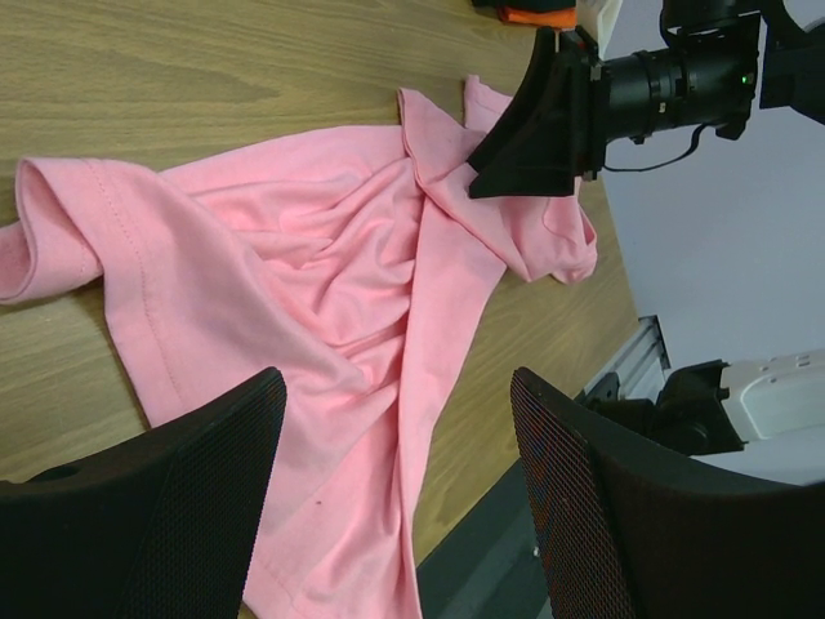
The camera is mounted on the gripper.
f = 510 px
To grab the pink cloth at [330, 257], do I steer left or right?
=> left
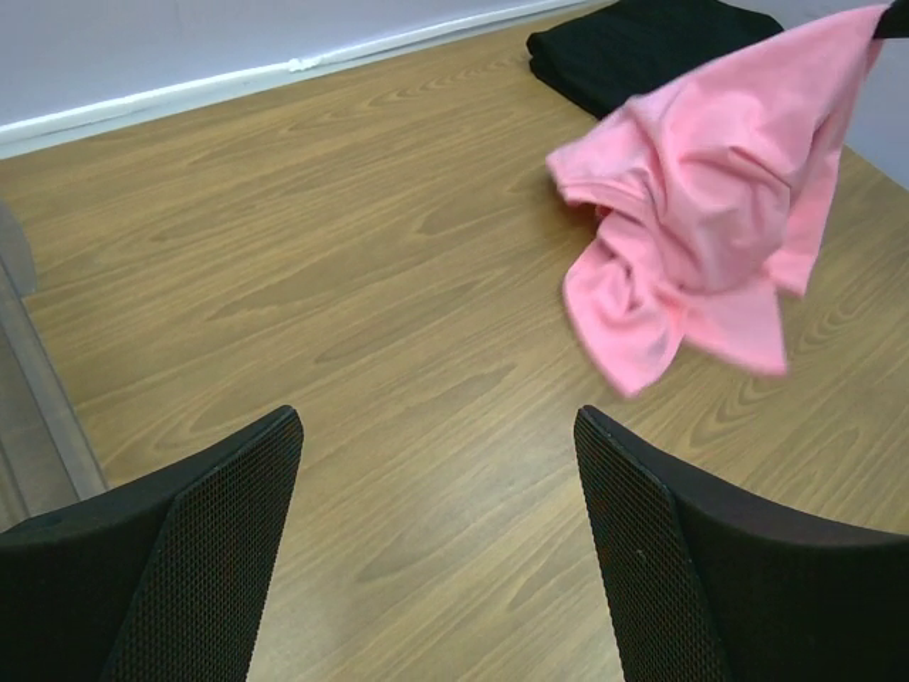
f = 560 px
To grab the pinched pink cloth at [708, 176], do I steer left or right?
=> right
